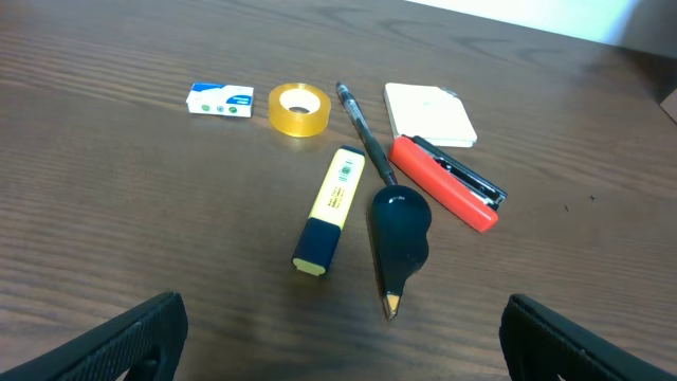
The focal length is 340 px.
If the photo were flipped upside down, which of the white eraser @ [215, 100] or the red stapler would end up nearer the bottom edge? Answer in JSON.
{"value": "the white eraser"}
To shift a zoomed-in viewing window from the white eraser over to the red stapler, would the window move right or left? Answer in JSON.
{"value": "right"}
From the camera's view, would pushing the red stapler on its right side make it slide toward the white eraser? Answer in JSON.
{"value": "yes"}
